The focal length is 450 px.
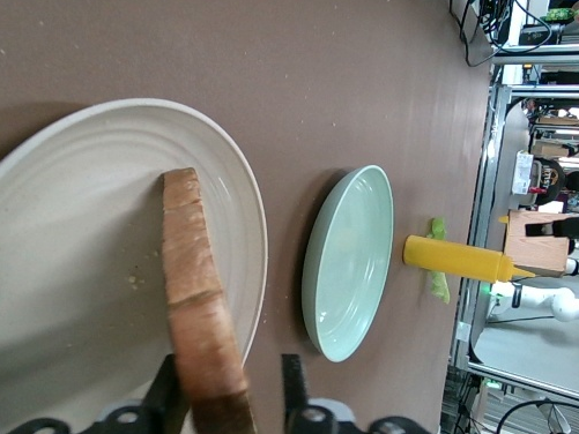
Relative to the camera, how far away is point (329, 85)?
1.327ft

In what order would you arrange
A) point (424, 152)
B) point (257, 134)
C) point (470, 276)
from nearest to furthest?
point (257, 134) → point (470, 276) → point (424, 152)

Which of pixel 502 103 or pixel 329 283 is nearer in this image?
pixel 329 283

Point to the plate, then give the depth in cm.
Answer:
(38, 275), 17.9 cm

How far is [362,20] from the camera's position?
17.47 inches

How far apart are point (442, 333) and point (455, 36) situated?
76.1 centimetres

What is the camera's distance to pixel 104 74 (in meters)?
0.199

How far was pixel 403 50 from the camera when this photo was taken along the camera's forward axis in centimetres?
57.2

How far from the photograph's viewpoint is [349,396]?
593 millimetres

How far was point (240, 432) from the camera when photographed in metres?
0.142

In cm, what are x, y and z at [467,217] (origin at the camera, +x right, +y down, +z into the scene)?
(50.7, 0.1, 131.1)

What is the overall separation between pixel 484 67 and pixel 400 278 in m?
0.724

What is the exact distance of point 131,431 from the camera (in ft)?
0.357

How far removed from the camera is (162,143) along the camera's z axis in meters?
0.221

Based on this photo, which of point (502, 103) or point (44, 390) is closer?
point (44, 390)

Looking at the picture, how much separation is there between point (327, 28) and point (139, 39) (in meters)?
0.213

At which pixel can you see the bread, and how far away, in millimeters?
(206, 333), 148 millimeters

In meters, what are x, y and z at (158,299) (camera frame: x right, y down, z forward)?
(-0.072, 0.046, 0.244)

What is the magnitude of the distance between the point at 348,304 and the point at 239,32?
32.8 cm
